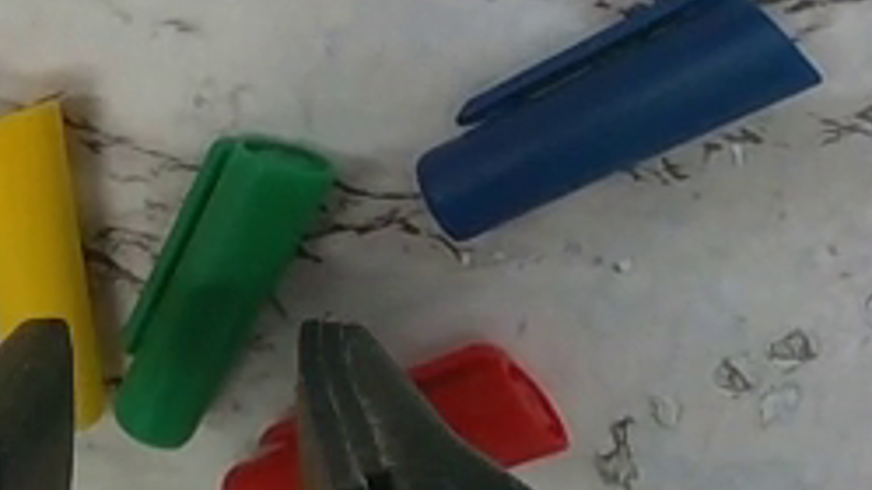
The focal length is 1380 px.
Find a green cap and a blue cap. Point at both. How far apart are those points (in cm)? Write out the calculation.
Green cap: pixel (246, 222), depth ≈ 15.8 cm
Blue cap: pixel (681, 68), depth ≈ 14.0 cm
Offset across the image ≈ 4.7 cm
Depth offset = 15.8 - 14.0 = 1.8 cm
Straight-line distance = sqrt(offset across the image^2 + depth offset^2) = sqrt(4.7^2 + 1.8^2) = 5.0 cm
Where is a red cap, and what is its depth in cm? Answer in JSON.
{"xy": [478, 390], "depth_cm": 15.9}
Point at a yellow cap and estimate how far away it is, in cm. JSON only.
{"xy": [12, 155], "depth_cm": 16.2}
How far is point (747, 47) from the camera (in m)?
0.137
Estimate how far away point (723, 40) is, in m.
0.138
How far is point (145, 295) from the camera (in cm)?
16.8
